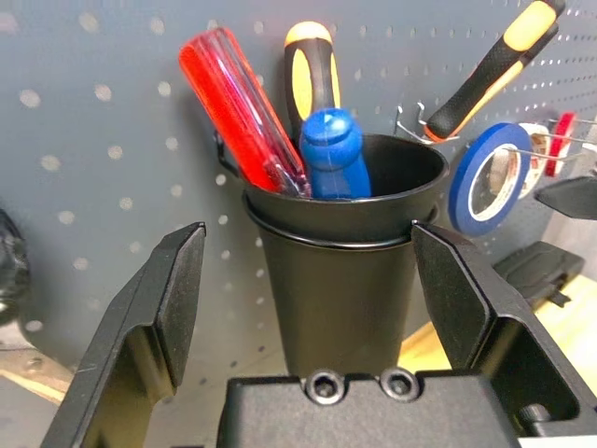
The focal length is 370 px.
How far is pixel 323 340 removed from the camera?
0.516ft

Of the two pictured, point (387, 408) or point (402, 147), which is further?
point (402, 147)

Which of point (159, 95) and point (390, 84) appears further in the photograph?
point (390, 84)

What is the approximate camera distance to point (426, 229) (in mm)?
122

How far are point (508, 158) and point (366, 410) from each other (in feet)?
1.28

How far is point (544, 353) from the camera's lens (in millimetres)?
74

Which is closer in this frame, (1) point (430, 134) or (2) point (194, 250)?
(2) point (194, 250)

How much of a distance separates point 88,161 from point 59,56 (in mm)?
39

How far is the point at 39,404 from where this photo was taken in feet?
0.59

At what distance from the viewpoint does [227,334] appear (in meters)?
0.24

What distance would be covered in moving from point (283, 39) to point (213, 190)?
0.08m

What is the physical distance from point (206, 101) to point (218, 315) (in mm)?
133

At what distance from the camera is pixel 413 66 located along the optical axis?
24.5cm

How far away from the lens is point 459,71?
0.28 meters

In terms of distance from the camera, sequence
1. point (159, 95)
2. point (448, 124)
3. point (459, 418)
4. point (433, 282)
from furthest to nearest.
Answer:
point (448, 124) > point (159, 95) > point (433, 282) > point (459, 418)

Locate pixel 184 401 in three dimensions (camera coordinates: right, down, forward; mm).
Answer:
(-74, 114, 238)

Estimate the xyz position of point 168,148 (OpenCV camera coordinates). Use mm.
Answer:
(-59, -35, 167)

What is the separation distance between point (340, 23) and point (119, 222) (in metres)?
0.15

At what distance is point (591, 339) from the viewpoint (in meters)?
0.52

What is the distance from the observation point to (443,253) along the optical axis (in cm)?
10.6

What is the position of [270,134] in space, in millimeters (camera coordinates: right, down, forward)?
(-11, -36, 144)

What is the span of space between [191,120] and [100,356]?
0.394 feet

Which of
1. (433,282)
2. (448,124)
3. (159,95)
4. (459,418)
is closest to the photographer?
(459,418)
